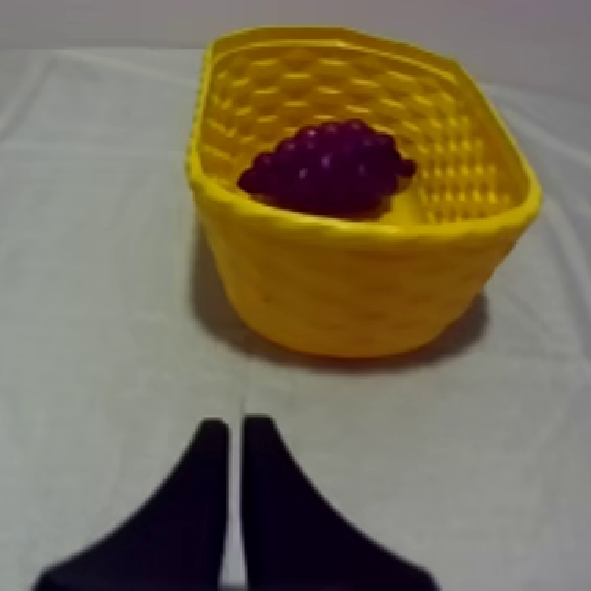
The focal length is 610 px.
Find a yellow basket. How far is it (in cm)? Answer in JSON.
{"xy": [349, 288], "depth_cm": 27.4}
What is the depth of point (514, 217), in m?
0.259
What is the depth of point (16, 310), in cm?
33.7
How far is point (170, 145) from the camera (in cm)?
46.5
